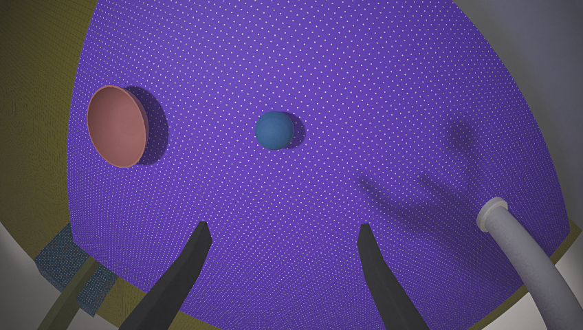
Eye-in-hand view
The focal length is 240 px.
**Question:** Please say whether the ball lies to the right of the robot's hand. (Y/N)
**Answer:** N

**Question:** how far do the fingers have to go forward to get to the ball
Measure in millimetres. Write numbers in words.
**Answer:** One hundred ninety-eight millimetres

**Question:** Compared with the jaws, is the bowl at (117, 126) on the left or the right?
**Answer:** Left

